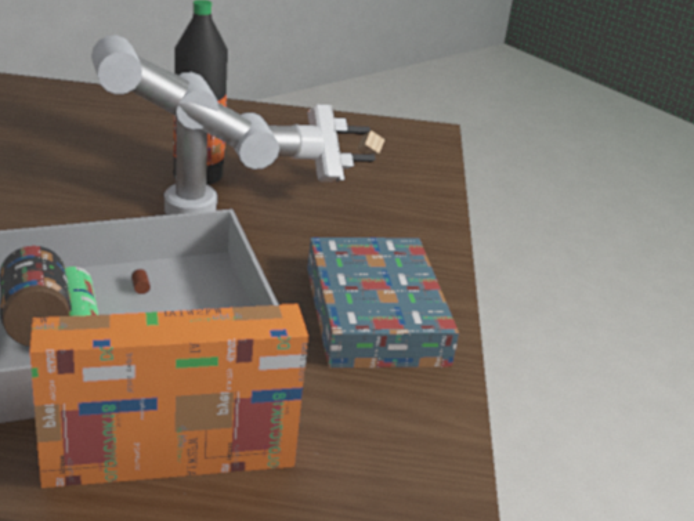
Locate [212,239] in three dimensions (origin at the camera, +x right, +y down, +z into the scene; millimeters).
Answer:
(-202, -31, 1363)

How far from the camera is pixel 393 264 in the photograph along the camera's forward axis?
4.288 ft

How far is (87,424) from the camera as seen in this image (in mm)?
940

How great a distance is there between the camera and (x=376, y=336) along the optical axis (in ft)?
3.855

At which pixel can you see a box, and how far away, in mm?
(166, 393), 941 mm

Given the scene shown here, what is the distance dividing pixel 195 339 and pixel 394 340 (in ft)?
1.120

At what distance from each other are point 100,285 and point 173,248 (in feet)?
0.414

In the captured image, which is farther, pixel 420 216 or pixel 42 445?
pixel 420 216

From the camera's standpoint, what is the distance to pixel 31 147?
63.20 inches

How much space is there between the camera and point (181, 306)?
4.137 ft

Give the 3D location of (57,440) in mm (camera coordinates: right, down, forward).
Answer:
(-300, 187, 941)

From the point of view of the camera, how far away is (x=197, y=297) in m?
1.281

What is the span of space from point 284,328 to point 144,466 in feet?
0.726

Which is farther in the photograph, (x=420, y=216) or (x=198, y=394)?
(x=420, y=216)

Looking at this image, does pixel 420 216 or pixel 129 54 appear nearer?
pixel 129 54

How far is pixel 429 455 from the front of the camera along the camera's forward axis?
3.561 feet

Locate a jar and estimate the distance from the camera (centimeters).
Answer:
(32, 290), 104.7 centimeters

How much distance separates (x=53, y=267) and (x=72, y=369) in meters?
0.255

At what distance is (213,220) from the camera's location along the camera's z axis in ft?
4.411
